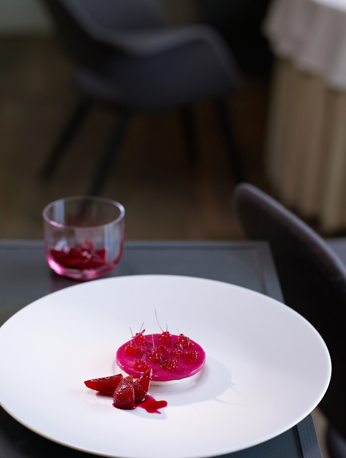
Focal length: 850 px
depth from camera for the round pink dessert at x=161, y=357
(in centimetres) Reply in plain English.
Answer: The range from the camera to the round pink dessert at x=161, y=357 is 79.7 centimetres.
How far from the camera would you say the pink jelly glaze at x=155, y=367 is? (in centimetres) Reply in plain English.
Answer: Seen from the camera, the pink jelly glaze at x=155, y=367 lies at a depth of 78.3 centimetres.
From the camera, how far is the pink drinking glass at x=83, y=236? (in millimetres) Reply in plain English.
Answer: The estimated depth of the pink drinking glass at x=83, y=236 from the camera is 994 millimetres.
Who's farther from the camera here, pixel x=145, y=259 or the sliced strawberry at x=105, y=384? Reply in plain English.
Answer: Of the two, pixel x=145, y=259 and the sliced strawberry at x=105, y=384, the farther is pixel x=145, y=259.
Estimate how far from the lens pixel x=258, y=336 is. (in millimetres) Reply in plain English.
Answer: In camera coordinates, pixel x=258, y=336 has a depth of 835 millimetres.
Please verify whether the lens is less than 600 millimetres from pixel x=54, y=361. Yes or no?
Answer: No.
